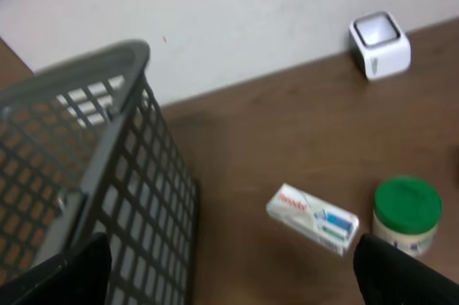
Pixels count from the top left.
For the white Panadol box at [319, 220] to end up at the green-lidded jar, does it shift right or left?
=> Right
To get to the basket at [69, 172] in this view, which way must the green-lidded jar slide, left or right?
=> Left
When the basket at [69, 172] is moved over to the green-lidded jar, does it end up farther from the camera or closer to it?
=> Closer
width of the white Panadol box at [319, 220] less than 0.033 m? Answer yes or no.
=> No
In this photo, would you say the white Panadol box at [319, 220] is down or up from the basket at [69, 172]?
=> Down
